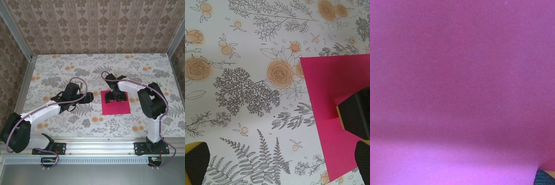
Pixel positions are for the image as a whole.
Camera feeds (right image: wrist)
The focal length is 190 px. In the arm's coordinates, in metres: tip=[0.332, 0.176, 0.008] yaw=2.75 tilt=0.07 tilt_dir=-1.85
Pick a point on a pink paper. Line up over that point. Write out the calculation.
Pink paper: pixel (446, 64)
Spot straight below the gripper: (450, 180)
Gap right in the image ≈ -0.001 m
Gap up in the image ≈ 0.057 m
Image right, in the arm's axes = (cos(yaw), sin(yaw)) = (cos(2.75), sin(2.75)) = (-0.924, 0.382)
Image up, in the arm's axes = (-sin(yaw), cos(yaw)) = (-0.382, -0.924)
Move = gap right × image right + gap up × image up = -0.001 × (-0.924, 0.382) + 0.057 × (-0.382, -0.924) = (-0.021, -0.053) m
Goal = tip + move = (0.332, 0.176) + (-0.021, -0.053) = (0.311, 0.123) m
Distance to move = √((-0.021)² + (-0.053)²) = 0.057 m
Lined up already (within 0.02 m)? 0.057 ≥ 0.02, so no
